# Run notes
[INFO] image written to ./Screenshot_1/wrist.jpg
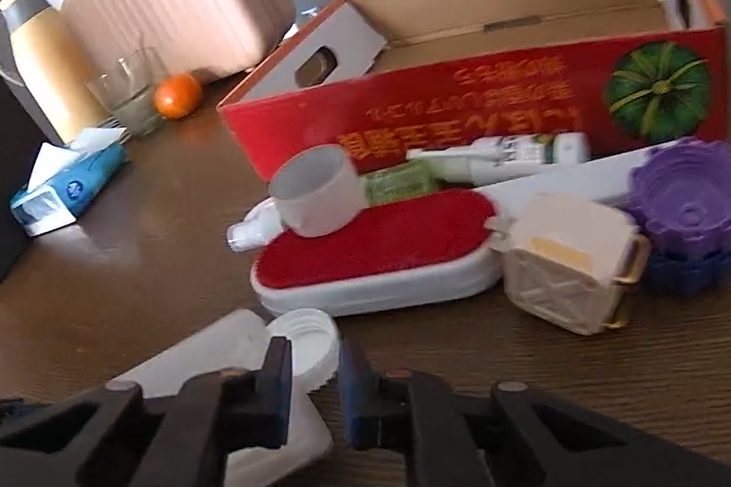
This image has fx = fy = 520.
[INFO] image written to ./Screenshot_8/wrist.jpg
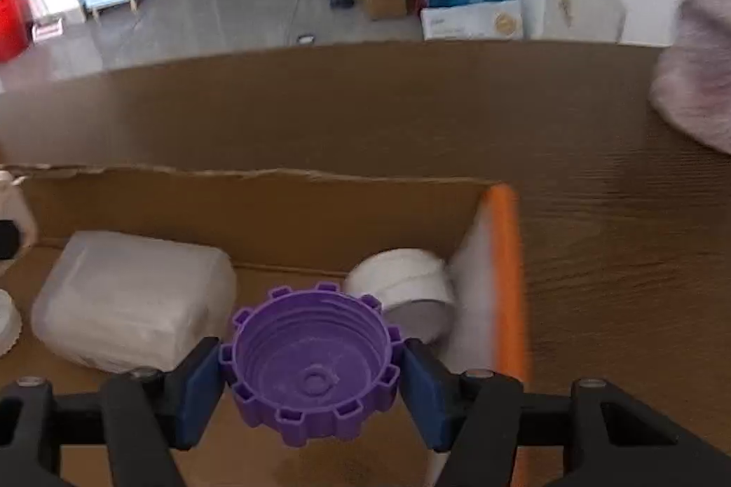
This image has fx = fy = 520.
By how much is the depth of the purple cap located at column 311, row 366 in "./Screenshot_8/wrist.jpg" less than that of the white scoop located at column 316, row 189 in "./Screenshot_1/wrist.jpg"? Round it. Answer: 11 cm
